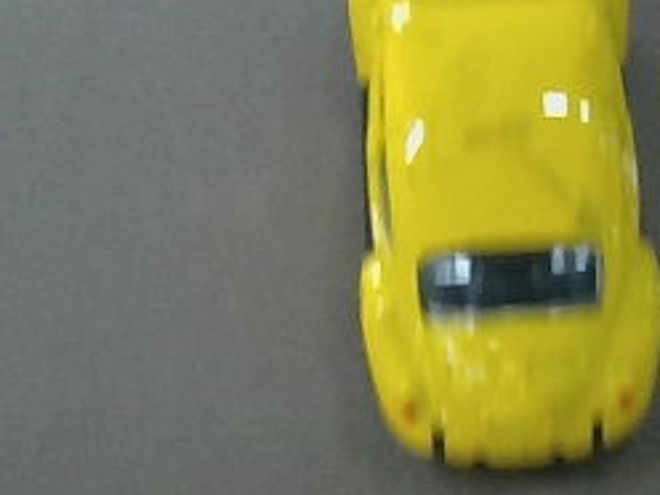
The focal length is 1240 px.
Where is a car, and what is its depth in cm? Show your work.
Location: (509, 280)
Endpoints: (368, 188), (637, 173)
Apparent size = sqrt((637 - 368)^2 + (188 - 173)^2) = 269 px
Real size: about 4.2 cm
Depth = focal length * real size / apparent size = 1240 * 4.2 / 269 = 19.4 cm
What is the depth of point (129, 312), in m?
0.21
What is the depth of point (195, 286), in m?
0.21
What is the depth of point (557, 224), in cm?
18.5
